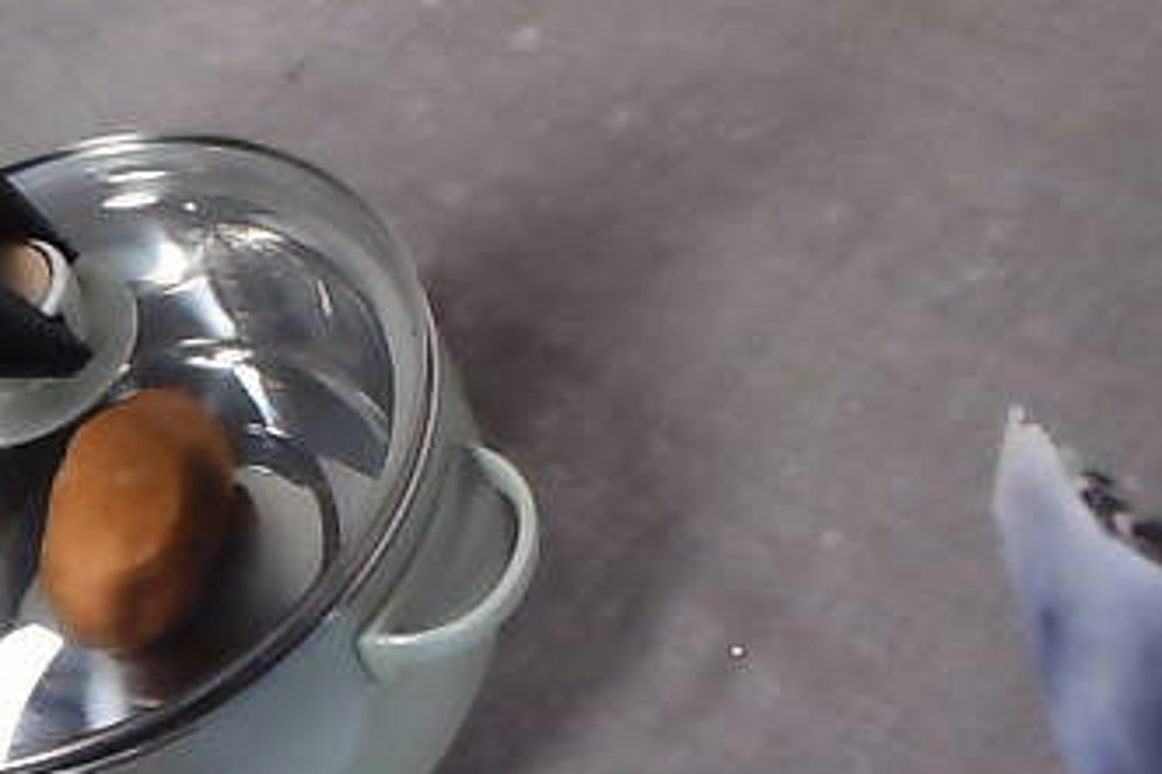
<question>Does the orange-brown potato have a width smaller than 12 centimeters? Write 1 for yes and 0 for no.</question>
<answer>1</answer>
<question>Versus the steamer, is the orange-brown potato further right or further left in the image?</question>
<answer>Left</answer>
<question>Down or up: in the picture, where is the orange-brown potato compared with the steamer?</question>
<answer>Up</answer>
